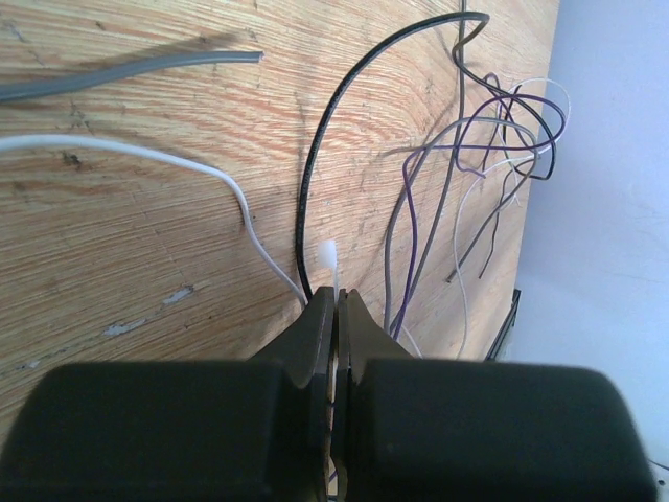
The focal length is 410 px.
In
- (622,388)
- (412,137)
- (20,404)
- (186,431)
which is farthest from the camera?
(622,388)

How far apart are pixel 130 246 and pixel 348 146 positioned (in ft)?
0.32

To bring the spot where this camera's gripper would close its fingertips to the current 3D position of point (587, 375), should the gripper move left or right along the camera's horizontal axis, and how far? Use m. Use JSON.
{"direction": "right", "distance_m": 0.027}

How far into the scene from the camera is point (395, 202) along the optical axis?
214 mm

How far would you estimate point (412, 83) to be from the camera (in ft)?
0.67

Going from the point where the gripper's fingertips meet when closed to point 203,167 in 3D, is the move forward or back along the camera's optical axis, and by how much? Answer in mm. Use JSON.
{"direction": "back", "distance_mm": 44}

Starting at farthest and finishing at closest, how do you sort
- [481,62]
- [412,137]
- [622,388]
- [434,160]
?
[622,388]
[481,62]
[434,160]
[412,137]

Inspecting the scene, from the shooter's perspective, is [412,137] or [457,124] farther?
[457,124]

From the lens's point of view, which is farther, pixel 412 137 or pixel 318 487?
pixel 412 137

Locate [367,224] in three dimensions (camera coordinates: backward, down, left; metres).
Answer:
(-0.192, -0.013, -0.015)

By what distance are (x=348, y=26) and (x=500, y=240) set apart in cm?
39.7

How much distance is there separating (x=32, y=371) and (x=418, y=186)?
199 millimetres

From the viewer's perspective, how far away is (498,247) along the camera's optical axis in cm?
49.2

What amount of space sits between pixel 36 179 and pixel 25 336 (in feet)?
0.10

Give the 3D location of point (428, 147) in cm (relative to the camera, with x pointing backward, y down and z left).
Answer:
(-23.4, -6.0, -5.3)

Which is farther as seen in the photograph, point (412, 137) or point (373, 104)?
point (412, 137)

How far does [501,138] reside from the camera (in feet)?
1.26

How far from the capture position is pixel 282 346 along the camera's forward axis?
0.293ft

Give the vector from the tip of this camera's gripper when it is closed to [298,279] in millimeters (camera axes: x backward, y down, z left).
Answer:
(-4, -8, 8)

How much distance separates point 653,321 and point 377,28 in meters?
0.71

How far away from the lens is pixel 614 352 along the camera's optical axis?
2.251 ft

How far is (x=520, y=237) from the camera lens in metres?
0.63

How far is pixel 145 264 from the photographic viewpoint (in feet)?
0.32

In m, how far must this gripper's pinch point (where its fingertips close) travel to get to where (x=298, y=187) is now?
0.04

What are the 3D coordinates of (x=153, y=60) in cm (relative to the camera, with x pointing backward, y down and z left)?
(-8.9, -4.2, 4.0)

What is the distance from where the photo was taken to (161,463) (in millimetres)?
29

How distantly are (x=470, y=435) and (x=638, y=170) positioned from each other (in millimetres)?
717
